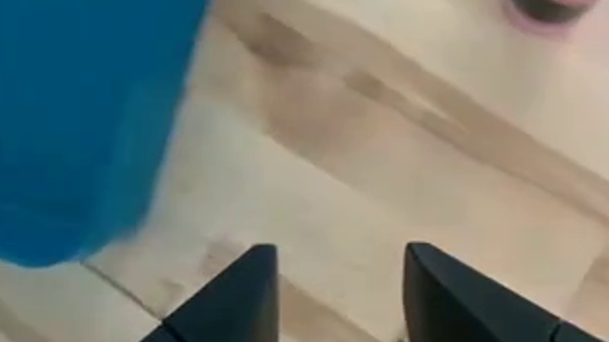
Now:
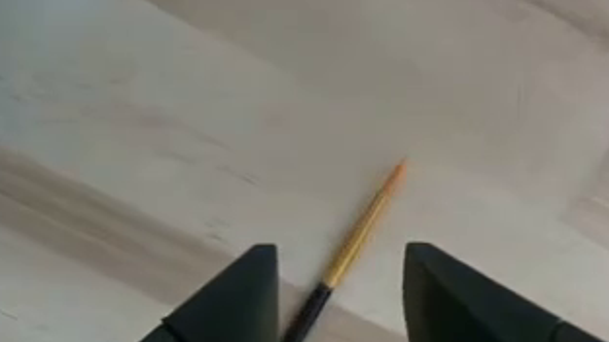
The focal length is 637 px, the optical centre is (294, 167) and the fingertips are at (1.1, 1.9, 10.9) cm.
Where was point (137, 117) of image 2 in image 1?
[307, 232]
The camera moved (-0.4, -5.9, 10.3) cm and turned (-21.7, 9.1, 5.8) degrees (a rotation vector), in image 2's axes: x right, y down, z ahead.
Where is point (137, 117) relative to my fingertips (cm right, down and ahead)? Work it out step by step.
Match in image 1: (307, 232)
Lens distortion: small
Without the rotation = (307, 232) rotated by (21.7, -9.1, -5.8) degrees = (197, -11)
Parallax in y = -11 − 117 = -128 px
Pixels from centre = -11 − 167 = -178 px
Depth = (focal length × move down − pixels from centre × move ahead) ÷ parallax = (637 × (-5.9) − (-178) × 10.3) ÷ (-128) = (-3758.3 − (-1833.4)) ÷ (-128) = -1924.9 ÷ (-128) = 15.0 cm
Right of the camera = (x − centre x) × depth ÷ focal length = (137 − 294) × 15.0 ÷ 637 = -3.7 cm
Down from the camera = (y − centre y) × depth ÷ focal length = (117 − 167) × 15.0 ÷ 637 = -1.2 cm
Offset = (right, down, depth) − fingertips = (-3.7, -1.2, 15.0) − (1.1, 1.9, 10.9) = (-4.8, -3.1, 4.1) cm
Would the fingertips close on that exact spot? no
